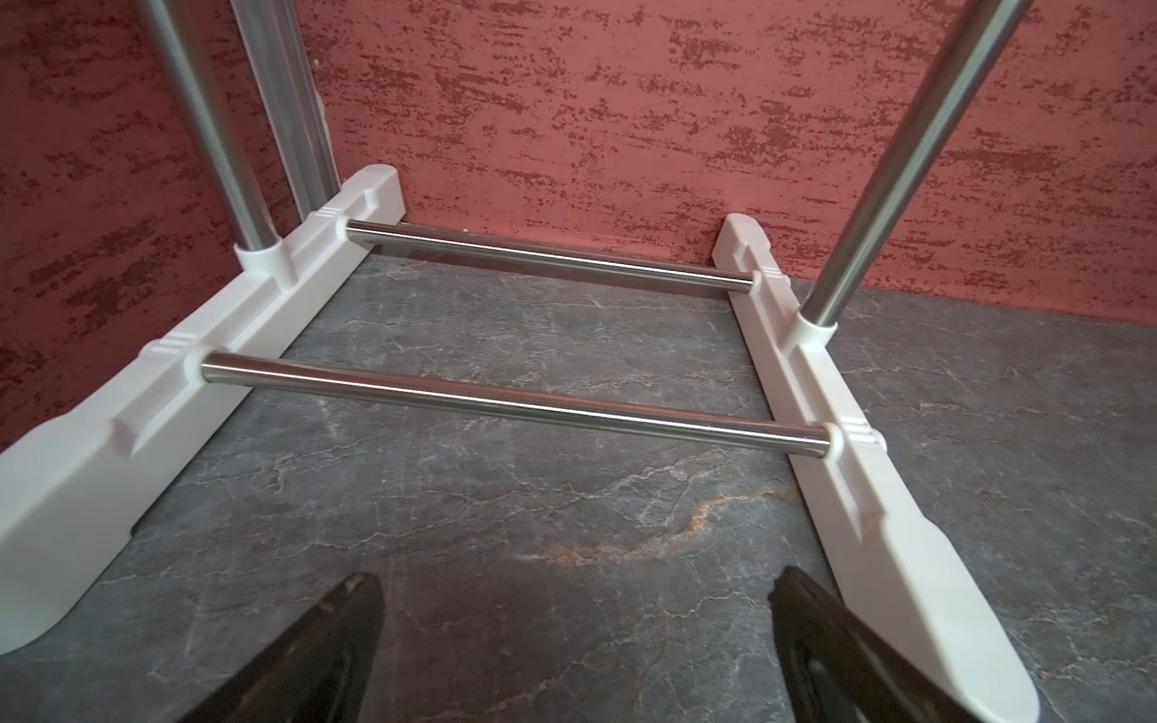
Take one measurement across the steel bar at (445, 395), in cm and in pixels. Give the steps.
Real span: about 33.7 cm
Opposite edges: (201, 365), (830, 443)
Span in pixels = sqrt((830 - 201)^2 + (443 - 365)^2) = 634 px
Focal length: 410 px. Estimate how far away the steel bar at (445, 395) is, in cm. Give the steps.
Distance = focal length * real span / span in pixels = 410 * 33.7 / 634 = 21.8 cm
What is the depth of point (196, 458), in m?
0.217
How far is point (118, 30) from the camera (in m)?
0.242
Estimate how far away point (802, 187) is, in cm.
40.5
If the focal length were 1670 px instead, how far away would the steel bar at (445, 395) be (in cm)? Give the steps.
Distance = focal length * real span / span in pixels = 1670 * 33.7 / 634 = 88.8 cm
